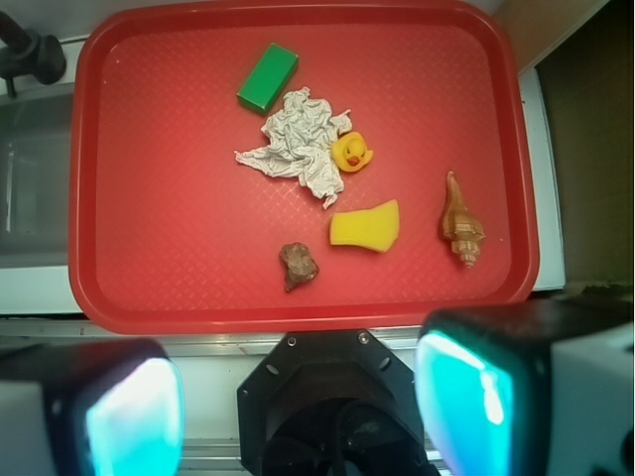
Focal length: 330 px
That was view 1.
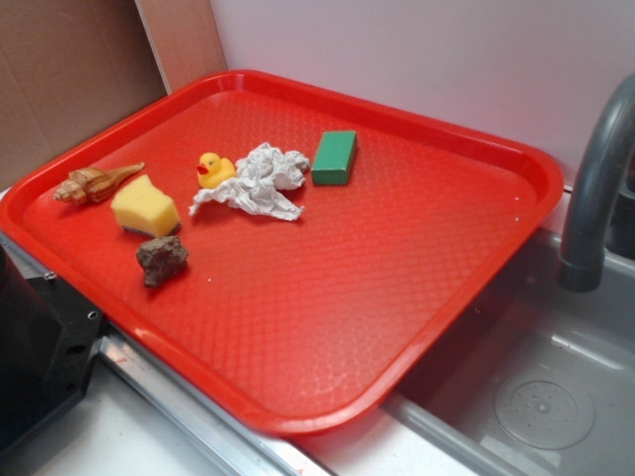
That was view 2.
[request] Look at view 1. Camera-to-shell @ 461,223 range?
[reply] About 28.1 cm.
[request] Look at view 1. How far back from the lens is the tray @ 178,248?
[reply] The tray @ 178,248 sits about 30.0 cm away.
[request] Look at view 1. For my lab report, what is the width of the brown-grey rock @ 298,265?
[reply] 2.6 cm wide.
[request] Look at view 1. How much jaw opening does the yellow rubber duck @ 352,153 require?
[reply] I'd say 3.3 cm.
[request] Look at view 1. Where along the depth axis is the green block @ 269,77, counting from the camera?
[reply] Its depth is about 30.5 cm.
